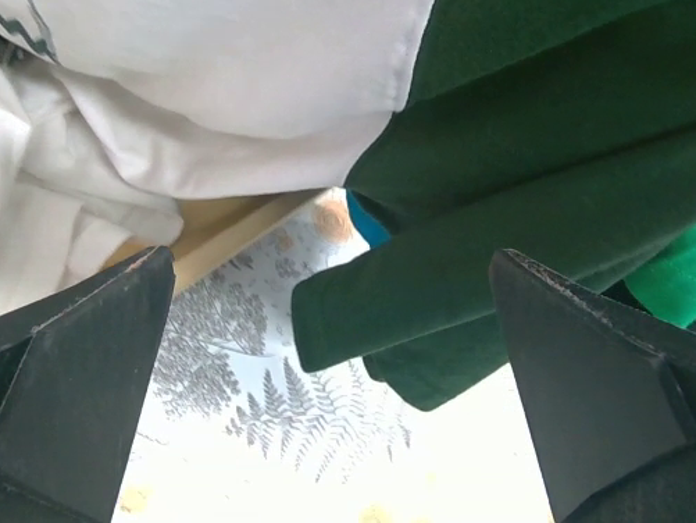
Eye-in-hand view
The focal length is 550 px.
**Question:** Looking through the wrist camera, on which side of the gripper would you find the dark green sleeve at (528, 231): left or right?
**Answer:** right

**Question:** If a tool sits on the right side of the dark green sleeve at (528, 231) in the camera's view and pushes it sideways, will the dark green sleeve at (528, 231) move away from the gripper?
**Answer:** no

